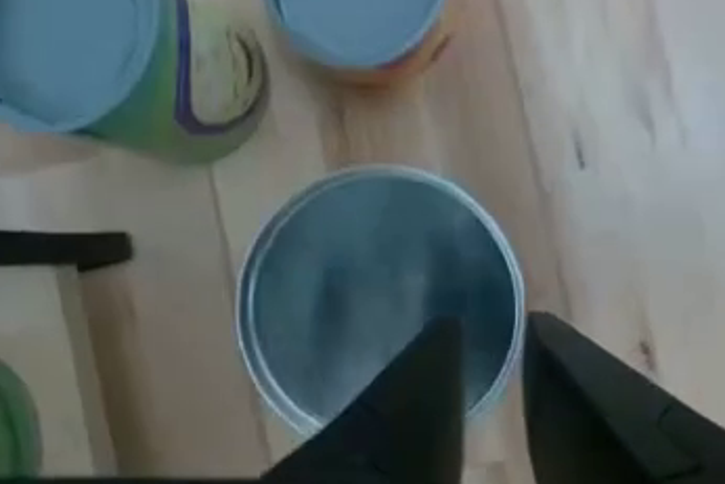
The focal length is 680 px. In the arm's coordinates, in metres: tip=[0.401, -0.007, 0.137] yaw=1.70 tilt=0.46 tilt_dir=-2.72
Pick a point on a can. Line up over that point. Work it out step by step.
Can: at (91, 55)
Where the gripper would land: (518, 307)
Gap right in the picture ≈ -0.118 m
Gap up in the picture ≈ 0.073 m
Picture right, in the arm's axes = (cos(yaw), sin(yaw)) = (cos(1.70), sin(1.70)) = (-0.129, 0.992)
Picture up, in the arm's axes = (-sin(yaw), cos(yaw)) = (-0.992, -0.129)
Move = gap right * picture right + gap up * picture up = -0.118 * (-0.129, 0.992) + 0.073 * (-0.992, -0.129) = (-0.057, -0.126) m
Goal = tip + move = (0.401, -0.007) + (-0.057, -0.126) = (0.344, -0.133) m
Distance to move = sqrt((-0.057)^2 + (-0.126)^2) = 0.138 m
Lined up to begin with (within 0.02 m)? 0.138 >= 0.02, so no
